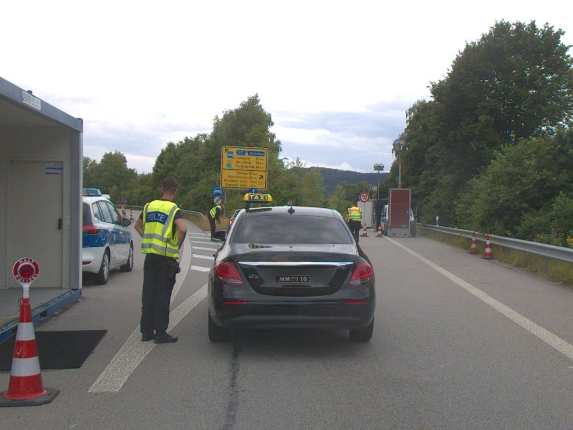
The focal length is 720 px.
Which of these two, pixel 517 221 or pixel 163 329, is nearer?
pixel 163 329

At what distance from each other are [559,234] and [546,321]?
1237 cm

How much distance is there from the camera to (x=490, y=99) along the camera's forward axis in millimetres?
40572

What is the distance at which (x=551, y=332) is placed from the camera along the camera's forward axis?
345 inches

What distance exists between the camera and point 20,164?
11.9 meters

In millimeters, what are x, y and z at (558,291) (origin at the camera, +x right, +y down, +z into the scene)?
(5175, 1390, 13376)

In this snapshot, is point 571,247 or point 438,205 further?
point 438,205

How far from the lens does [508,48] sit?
40.3 metres

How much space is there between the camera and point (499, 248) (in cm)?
2296

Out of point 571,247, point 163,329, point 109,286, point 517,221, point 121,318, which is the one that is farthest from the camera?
point 517,221

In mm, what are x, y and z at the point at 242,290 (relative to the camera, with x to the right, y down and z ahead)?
(-426, 699, 7022)

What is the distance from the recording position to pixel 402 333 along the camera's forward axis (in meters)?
8.63

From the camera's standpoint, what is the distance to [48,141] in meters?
11.9

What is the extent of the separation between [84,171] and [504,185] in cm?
1633

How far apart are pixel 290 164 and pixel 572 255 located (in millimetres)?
49509

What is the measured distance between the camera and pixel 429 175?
58.4 m

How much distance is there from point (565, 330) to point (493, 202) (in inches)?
630

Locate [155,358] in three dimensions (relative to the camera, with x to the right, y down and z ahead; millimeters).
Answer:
(-1323, 1381, 7351)

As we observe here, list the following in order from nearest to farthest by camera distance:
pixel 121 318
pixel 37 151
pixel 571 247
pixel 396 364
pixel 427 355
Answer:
pixel 396 364
pixel 427 355
pixel 121 318
pixel 37 151
pixel 571 247

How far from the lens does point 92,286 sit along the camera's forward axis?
13.7m

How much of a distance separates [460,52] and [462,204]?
1030 centimetres

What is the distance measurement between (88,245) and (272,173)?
48.9 meters

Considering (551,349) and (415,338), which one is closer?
(551,349)
